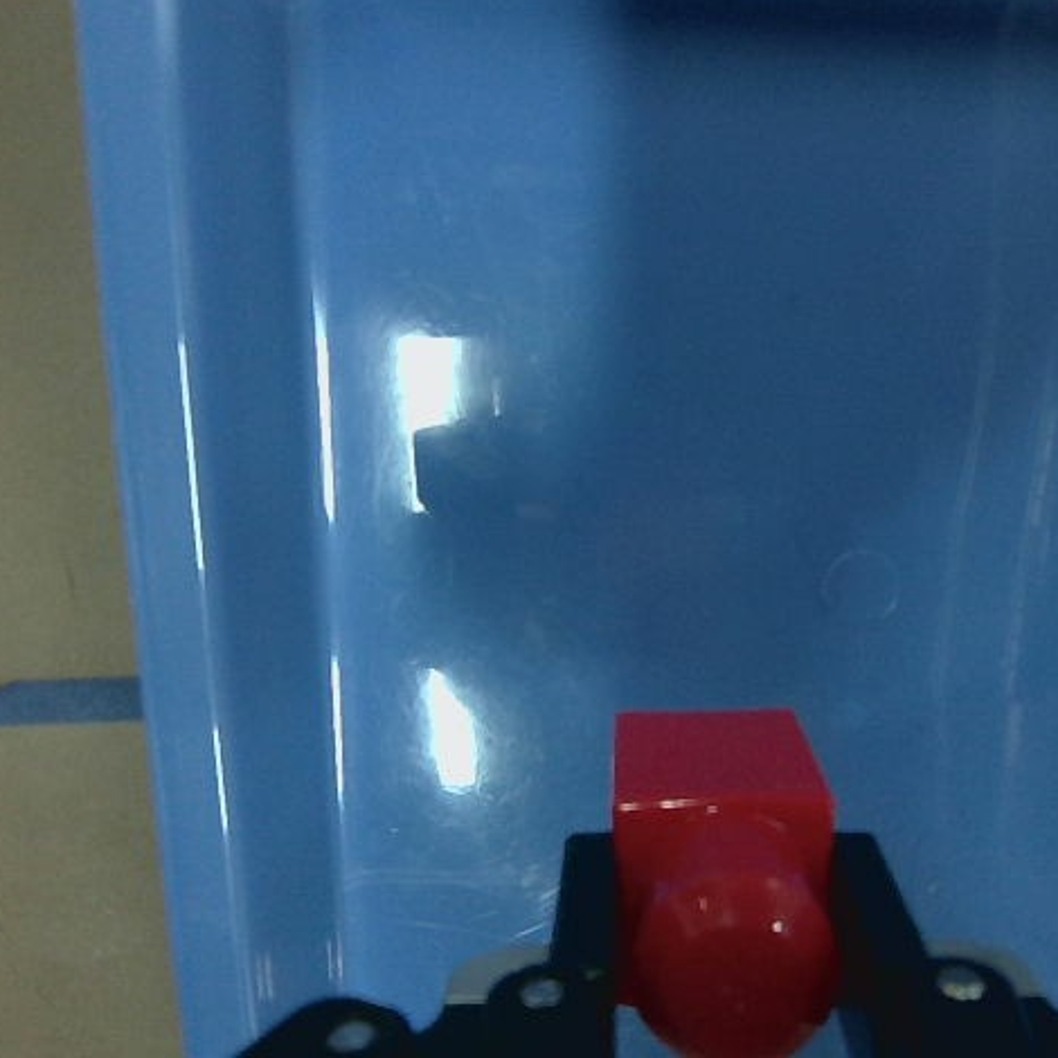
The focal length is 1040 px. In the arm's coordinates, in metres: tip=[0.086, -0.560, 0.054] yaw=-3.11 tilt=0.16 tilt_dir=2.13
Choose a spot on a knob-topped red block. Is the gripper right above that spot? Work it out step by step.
Knob-topped red block: at (719, 793)
Where the gripper would land: (719, 896)
Error right in the image ≈ 0.000 m
Error up in the image ≈ 0.021 m
Image right, in the arm's axes = (cos(yaw), sin(yaw)) = (cos(-3.11), sin(-3.11)) = (-1.000, -0.032)
Image up, in the arm's axes = (-sin(yaw), cos(yaw)) = (0.032, -1.000)
Move = error right × image right + error up × image up = 0.000 × (-1.000, -0.032) + 0.021 × (0.032, -1.000) = (0.001, -0.021) m
Target = tip + move = (0.086, -0.560) + (0.001, -0.021) = (0.087, -0.581) m
Distance to move = √(0.001² + (-0.021)²) = 0.021 m
Lined up (within 0.02 m)? 0.021 ≥ 0.02, so no
